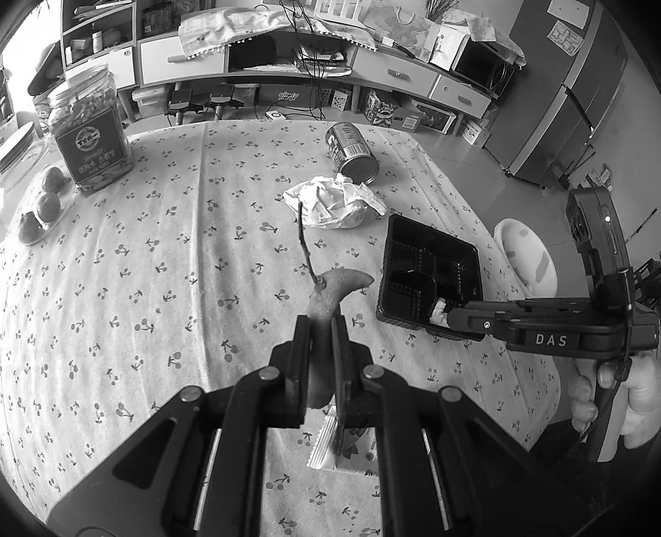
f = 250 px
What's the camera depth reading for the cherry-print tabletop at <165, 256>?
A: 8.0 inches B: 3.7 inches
A
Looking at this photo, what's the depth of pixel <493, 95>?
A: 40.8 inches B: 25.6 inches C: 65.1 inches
A
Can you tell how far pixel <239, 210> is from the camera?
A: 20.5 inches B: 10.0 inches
B
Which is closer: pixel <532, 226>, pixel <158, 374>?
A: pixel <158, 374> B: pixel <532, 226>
A
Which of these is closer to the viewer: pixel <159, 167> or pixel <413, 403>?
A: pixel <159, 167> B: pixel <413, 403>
B
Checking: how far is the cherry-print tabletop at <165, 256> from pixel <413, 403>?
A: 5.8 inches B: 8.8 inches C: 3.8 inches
B
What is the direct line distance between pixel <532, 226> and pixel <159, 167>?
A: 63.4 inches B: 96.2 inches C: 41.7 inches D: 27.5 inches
A
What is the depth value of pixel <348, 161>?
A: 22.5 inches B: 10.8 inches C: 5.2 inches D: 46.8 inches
B
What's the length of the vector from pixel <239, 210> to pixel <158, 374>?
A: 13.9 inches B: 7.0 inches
B
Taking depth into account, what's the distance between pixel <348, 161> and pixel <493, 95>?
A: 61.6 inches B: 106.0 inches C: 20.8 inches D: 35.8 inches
A
